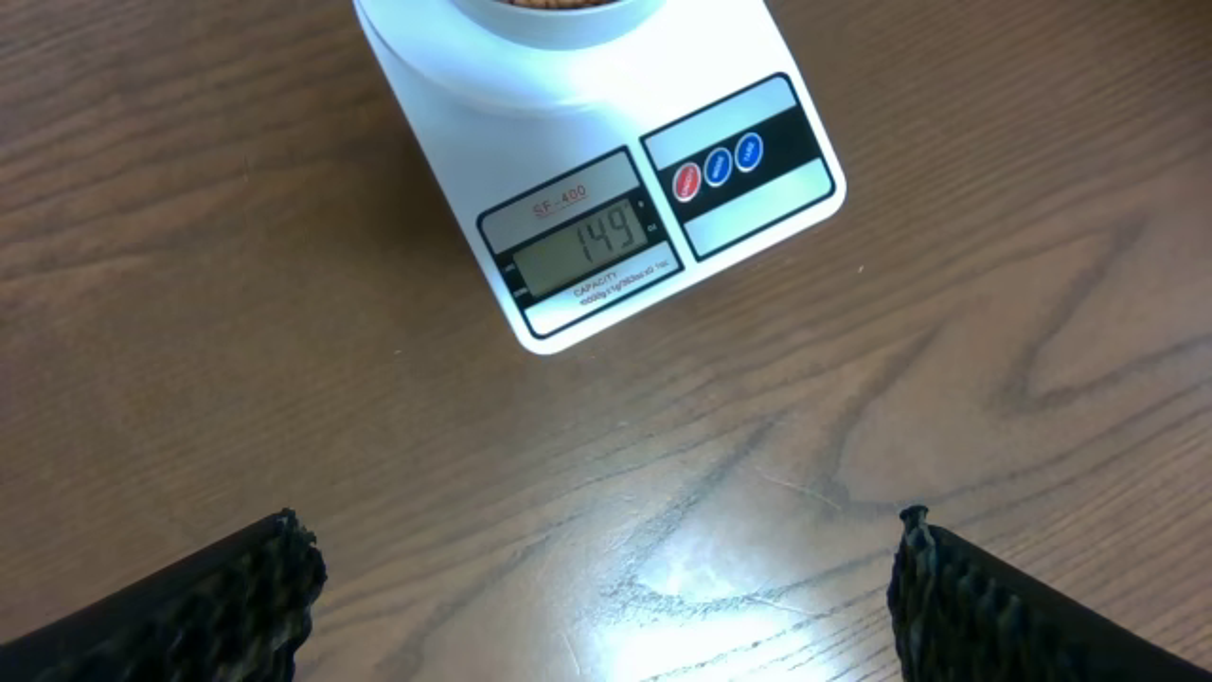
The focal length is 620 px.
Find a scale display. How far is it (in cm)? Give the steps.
Position in the image: (603, 235)
Edges: (521, 276), (639, 220)
Apparent size = sqrt((639 - 521)^2 + (276 - 220)^2) = 131 px
Actual size: about 5.3 cm
Distance = focal length * actual size / apparent size = 620 * 5.3 / 131 = 25.1 cm
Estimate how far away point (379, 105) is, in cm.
26.4
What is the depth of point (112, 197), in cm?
25.6
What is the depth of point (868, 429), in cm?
26.7
